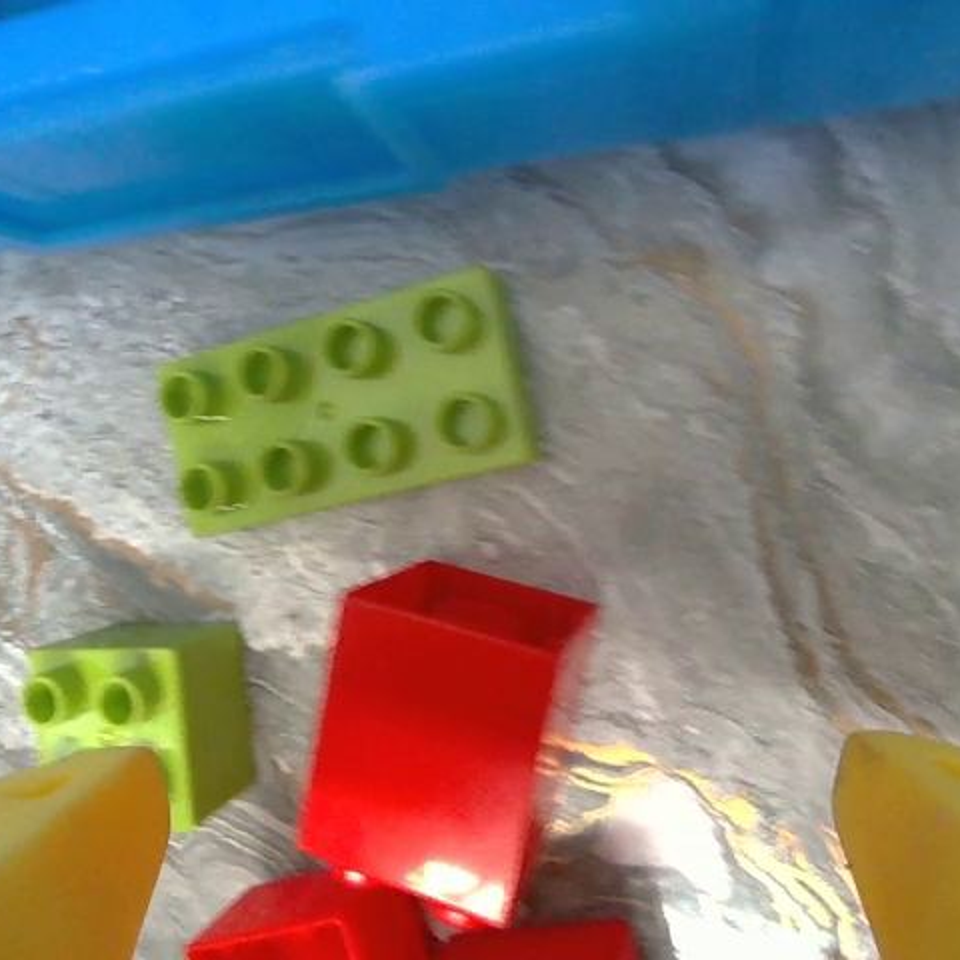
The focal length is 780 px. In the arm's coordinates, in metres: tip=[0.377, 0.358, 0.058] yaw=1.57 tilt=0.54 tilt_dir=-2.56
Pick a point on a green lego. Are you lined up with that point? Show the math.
Green lego: pixel (389, 395)
Where the gripper would land: (521, 750)
Error right in the image ≈ -0.026 m
Error up in the image ≈ 0.050 m
Image right, in the arm's axes = (cos(yaw), sin(yaw)) = (cos(1.57), sin(1.57)) = (0.001, 1.000)
Image up, in the arm's axes = (-sin(yaw), cos(yaw)) = (-1.000, 0.001)
Move = error right × image right + error up × image up = -0.026 × (0.001, 1.000) + 0.050 × (-1.000, 0.001) = (-0.050, -0.026) m
Target = tip + move = (0.377, 0.358) + (-0.050, -0.026) = (0.327, 0.332) m
Length of the move = √((-0.050)² + (-0.026)²) = 0.056 m
Lined up (within 0.02 m)? 0.056 ≥ 0.02, so no
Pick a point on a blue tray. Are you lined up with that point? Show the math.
Blue tray: pixel (23, 125)
Where the gripper would land: (521, 750)
Error right in the image ≈ -0.049 m
Error up in the image ≈ 0.078 m
Image right, in the arm's axes = (cos(yaw), sin(yaw)) = (cos(1.57), sin(1.57)) = (0.001, 1.000)
Image up, in the arm's axes = (-sin(yaw), cos(yaw)) = (-1.000, 0.001)
Move = error right × image right + error up × image up = -0.049 × (0.001, 1.000) + 0.078 × (-1.000, 0.001) = (-0.078, -0.049) m
Target = tip + move = (0.377, 0.358) + (-0.078, -0.049) = (0.299, 0.309) m
Length of the move = √((-0.078)² + (-0.049)²) = 0.092 m
Lined up (within 0.02 m)? 0.092 ≥ 0.02, so no
